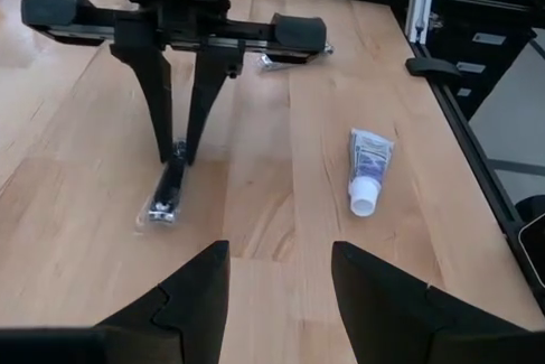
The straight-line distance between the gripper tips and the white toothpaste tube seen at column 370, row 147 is 19.7 centimeters.
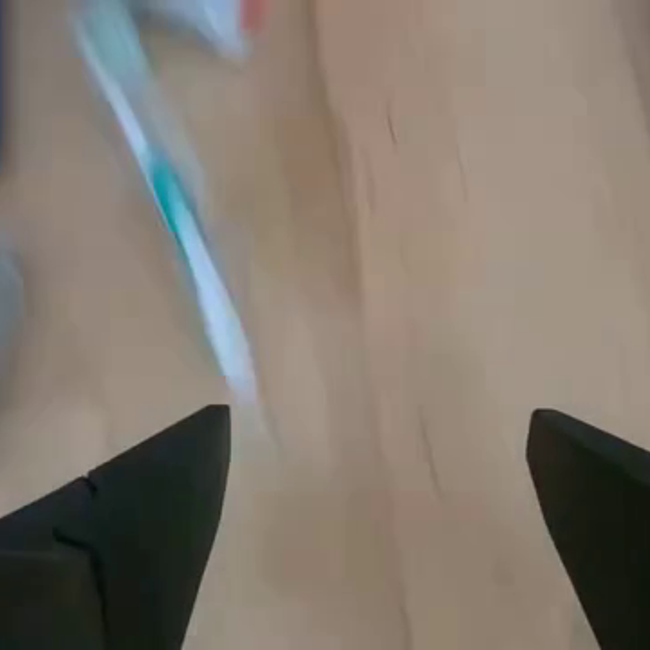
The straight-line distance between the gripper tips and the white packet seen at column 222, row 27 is 18.5 centimeters.
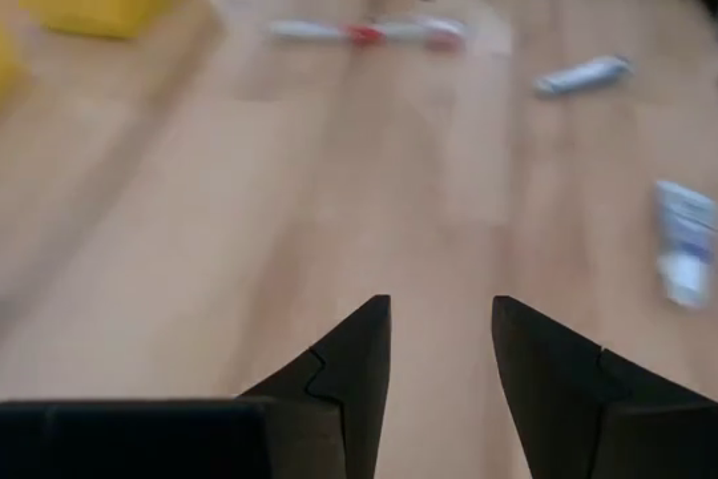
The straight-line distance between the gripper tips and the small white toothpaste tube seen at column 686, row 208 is 23.5 centimeters.
